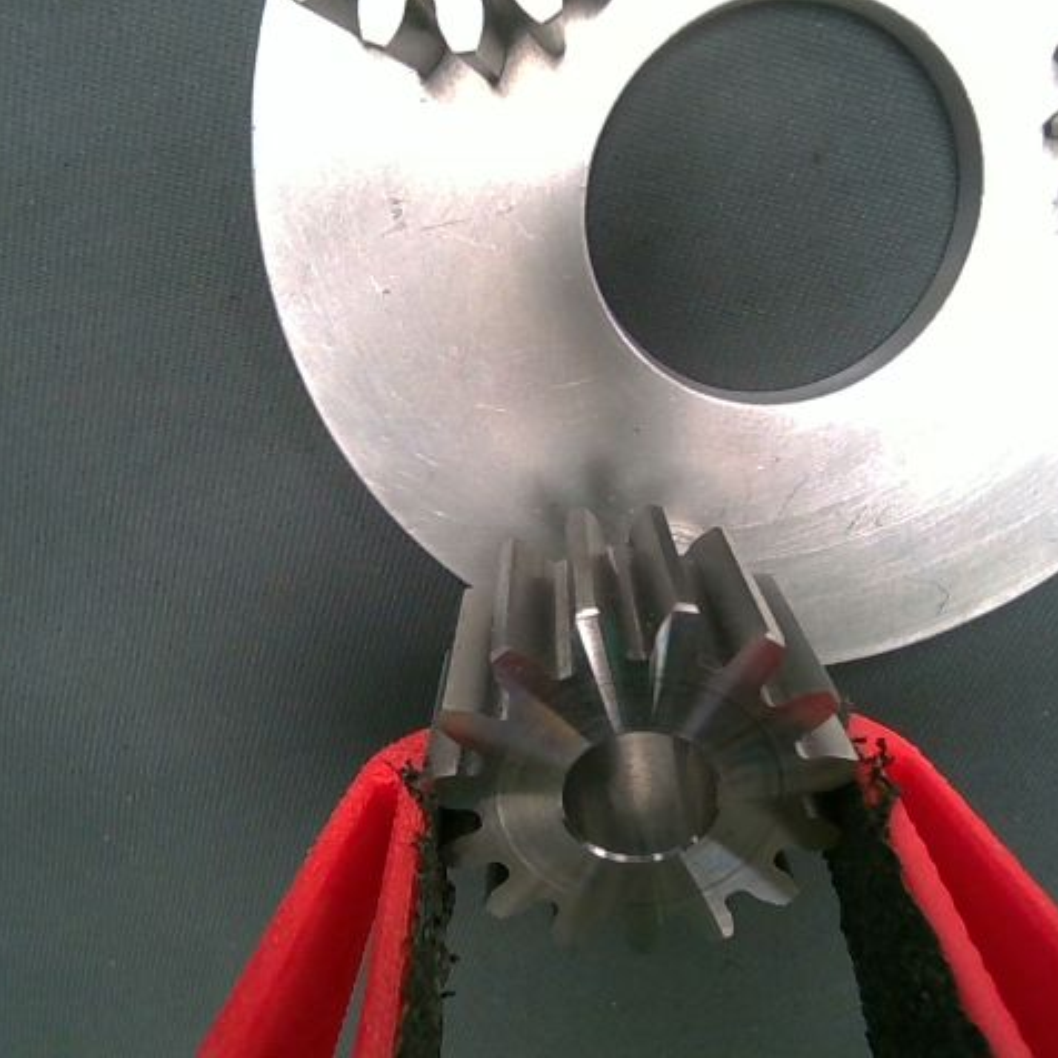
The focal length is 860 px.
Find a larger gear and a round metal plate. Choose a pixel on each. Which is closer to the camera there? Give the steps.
Larger gear: at (641, 736), depth ~ 8.4 cm
Round metal plate: at (907, 492), depth ~ 12.3 cm
Depths: 8.4 < 12.3
Closer: larger gear
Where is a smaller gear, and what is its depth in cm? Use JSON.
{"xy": [418, 25], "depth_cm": 8.2}
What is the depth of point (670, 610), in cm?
7.8
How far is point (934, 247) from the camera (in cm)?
11.6
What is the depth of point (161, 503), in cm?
13.4
